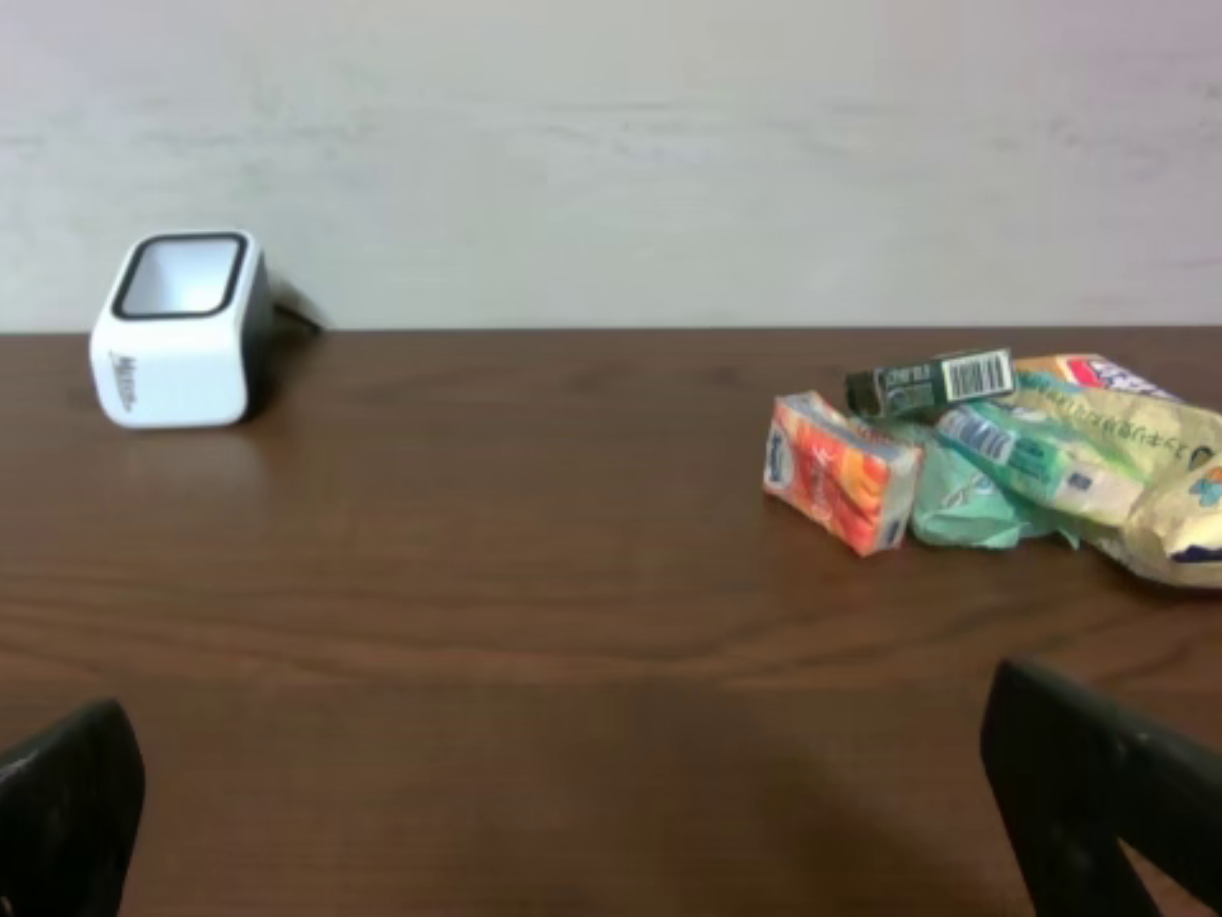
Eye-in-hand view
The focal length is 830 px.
> Would nudging the camera rightward bring the yellow bag located at (1195, 485) closer to the middle of the view?
Yes
> For someone behind the camera facing the same way, is the teal pouch on their right-hand side?
Yes
